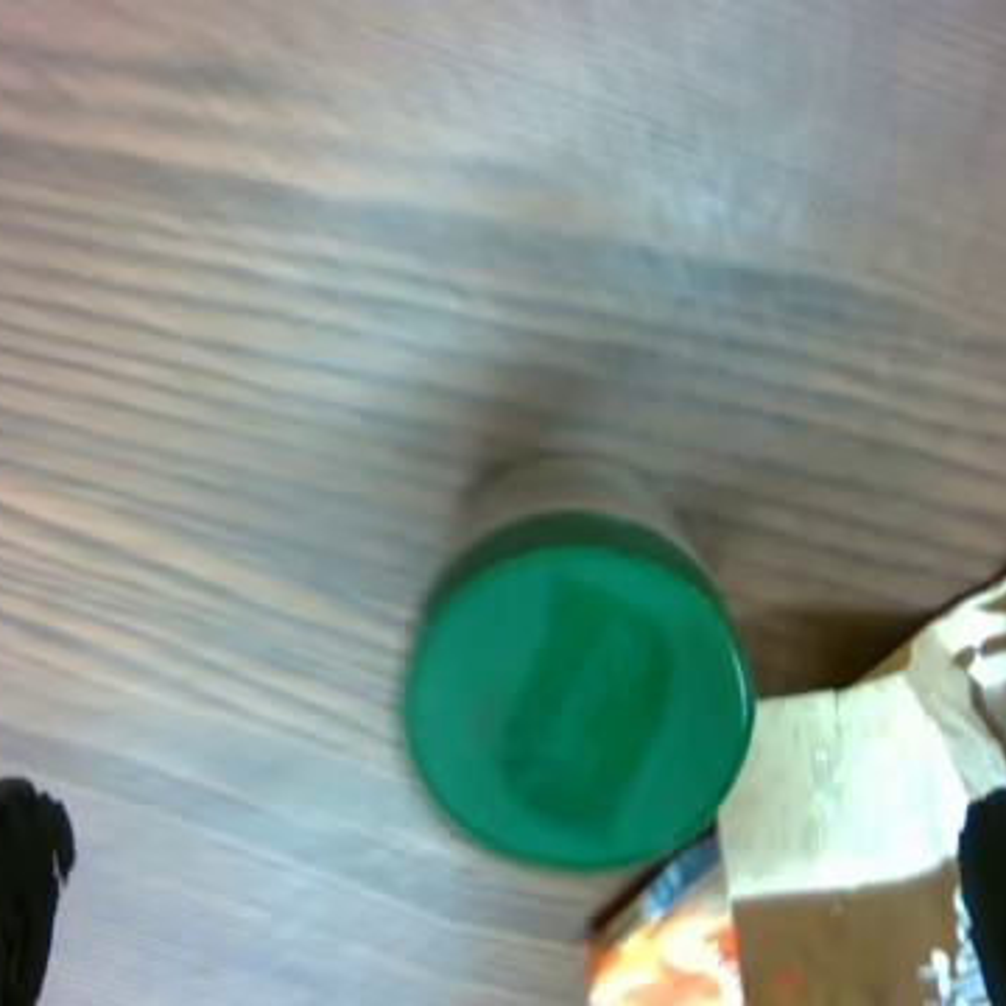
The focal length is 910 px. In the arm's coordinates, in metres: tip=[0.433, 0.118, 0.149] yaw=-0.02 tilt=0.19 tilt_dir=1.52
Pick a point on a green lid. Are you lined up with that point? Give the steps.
Green lid: pixel (574, 702)
Spot straight below the gripper: (530, 608)
Offset right in the image ≈ 0.008 m
Offset up in the image ≈ -0.018 m
Image right, in the arm's axes = (cos(yaw), sin(yaw)) = (cos(-0.02), sin(-0.02)) = (1.000, -0.020)
Image up, in the arm's axes = (-sin(yaw), cos(yaw)) = (0.020, 1.000)
Move = offset right · image right + offset up · image up = 0.008 · (1.000, -0.020) + (-0.018) · (0.020, 1.000) = (0.008, -0.018) m
Target = tip + move = (0.433, 0.118) + (0.008, -0.018) = (0.441, 0.100) m
Distance to move = √(0.008² + (-0.018)²) = 0.01970 m
Lined up (within 0.02 m)? 0.01970 < 0.02, so yes
